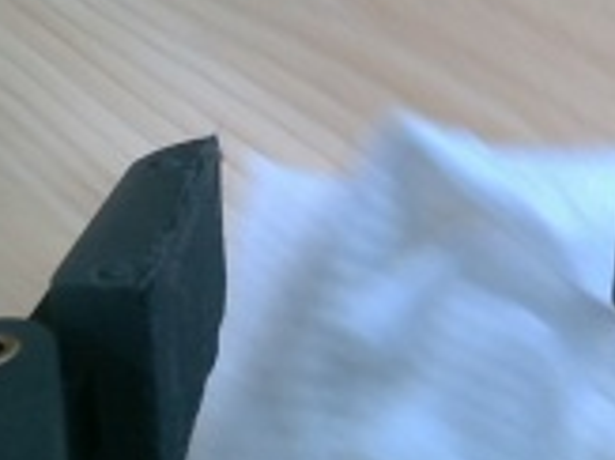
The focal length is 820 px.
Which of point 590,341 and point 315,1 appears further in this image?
point 315,1

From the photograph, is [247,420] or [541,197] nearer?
[247,420]

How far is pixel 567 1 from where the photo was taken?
0.577 feet

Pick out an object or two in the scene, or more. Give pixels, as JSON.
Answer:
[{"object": "white wipe", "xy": [447, 454]}]

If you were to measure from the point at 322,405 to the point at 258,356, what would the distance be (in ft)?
0.043

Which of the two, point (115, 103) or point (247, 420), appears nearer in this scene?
point (247, 420)

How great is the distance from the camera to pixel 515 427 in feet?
0.408

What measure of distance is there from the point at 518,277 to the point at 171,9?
9.1 cm

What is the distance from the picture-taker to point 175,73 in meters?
0.163

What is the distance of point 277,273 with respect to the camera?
14.1cm

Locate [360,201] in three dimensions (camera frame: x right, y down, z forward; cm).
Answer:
(1.0, -0.5, 14.8)

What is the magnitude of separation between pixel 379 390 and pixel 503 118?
0.203ft

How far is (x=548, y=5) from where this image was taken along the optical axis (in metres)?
0.175

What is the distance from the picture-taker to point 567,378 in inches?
5.04

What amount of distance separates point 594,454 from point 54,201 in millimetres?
98

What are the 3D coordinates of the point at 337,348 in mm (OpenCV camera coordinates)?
(5, 19, 133)

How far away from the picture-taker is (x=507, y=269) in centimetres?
13.9

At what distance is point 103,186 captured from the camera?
14.9 cm
